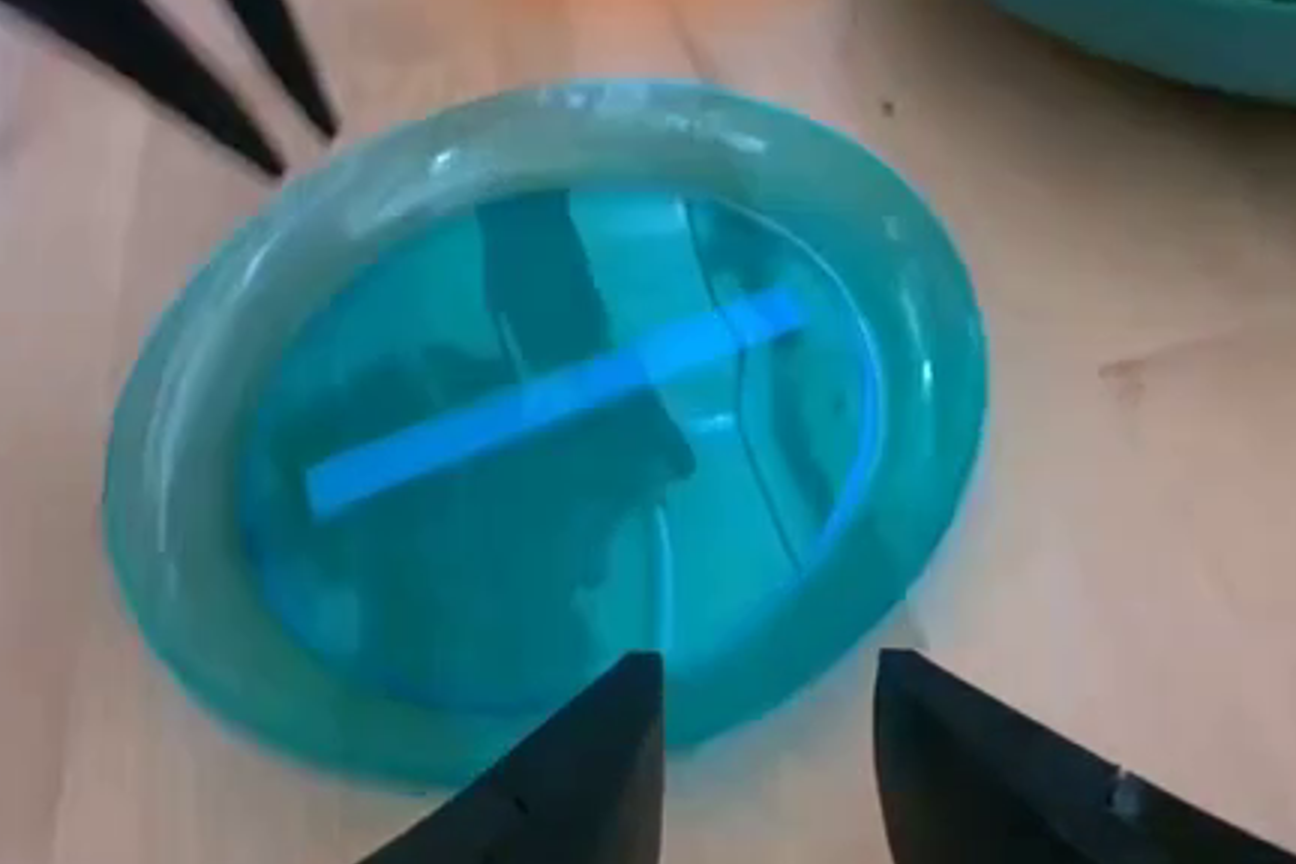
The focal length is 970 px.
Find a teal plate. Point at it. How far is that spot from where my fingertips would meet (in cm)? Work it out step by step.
Where the fingertips would meet: at (764, 684), depth ≈ 10.9 cm
Teal plate: at (550, 421), depth ≈ 17.8 cm
Forward = object depth − fingertip depth = 17.8 − 10.9 = 6.9 cm
Right of the fingertips ≈ -3.2 cm
Down from the fingertips ≈ -3.6 cm
Total distance = √(forward² + right² + down²) = √(6.9² + (-3.2)² + (-3.6)²) = 8.4 cm
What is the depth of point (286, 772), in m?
0.148
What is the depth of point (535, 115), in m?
0.212
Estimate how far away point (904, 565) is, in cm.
15.0
